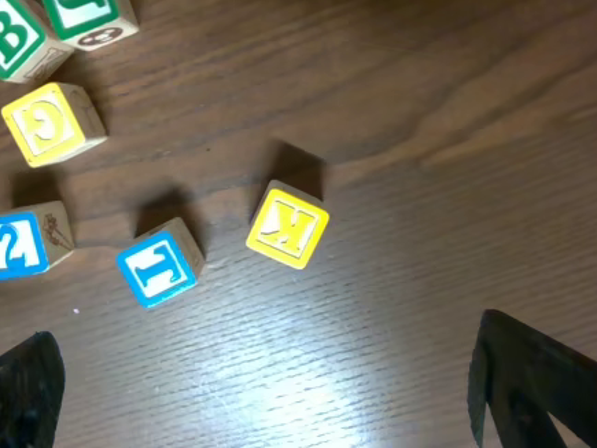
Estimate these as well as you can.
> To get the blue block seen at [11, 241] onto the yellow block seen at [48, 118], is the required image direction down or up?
up
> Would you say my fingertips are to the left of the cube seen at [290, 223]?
yes
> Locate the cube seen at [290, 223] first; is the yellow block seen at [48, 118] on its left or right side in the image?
left
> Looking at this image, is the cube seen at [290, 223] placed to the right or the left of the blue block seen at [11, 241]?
right
